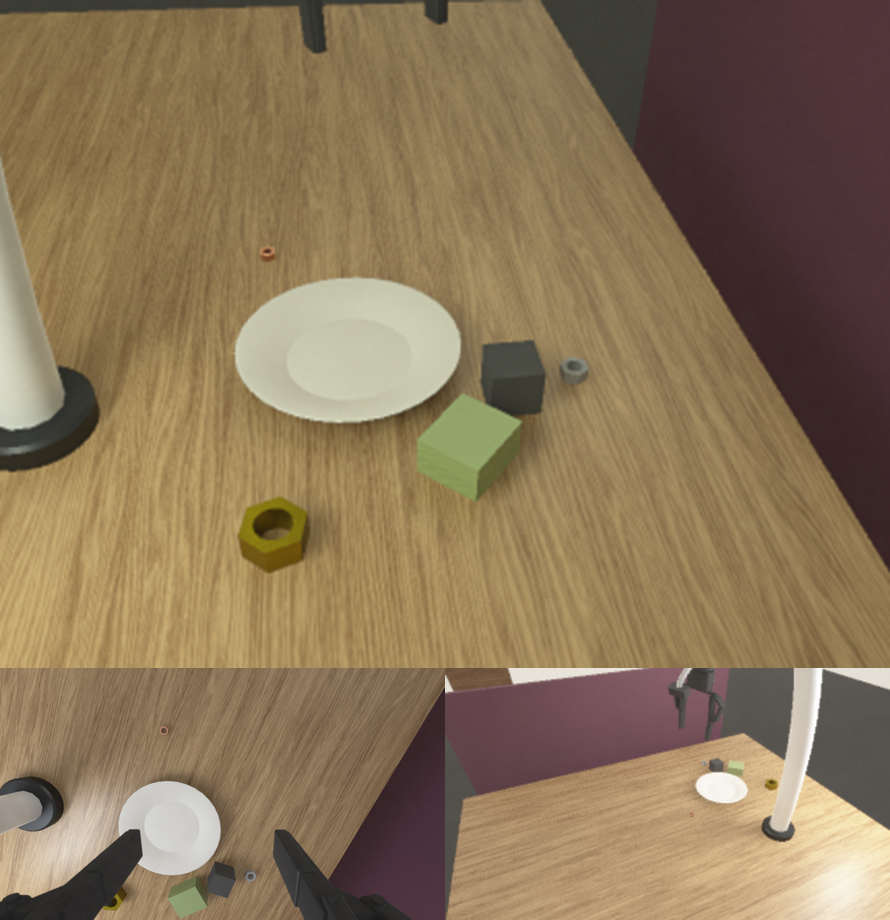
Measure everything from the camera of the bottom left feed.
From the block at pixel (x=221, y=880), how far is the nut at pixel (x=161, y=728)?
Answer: 27cm
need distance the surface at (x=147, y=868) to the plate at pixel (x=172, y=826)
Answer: 9cm
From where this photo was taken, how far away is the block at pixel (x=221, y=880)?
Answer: 35cm
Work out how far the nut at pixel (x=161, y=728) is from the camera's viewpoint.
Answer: 32cm
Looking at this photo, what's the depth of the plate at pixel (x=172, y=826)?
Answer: 36cm
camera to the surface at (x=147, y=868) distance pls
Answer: 36cm
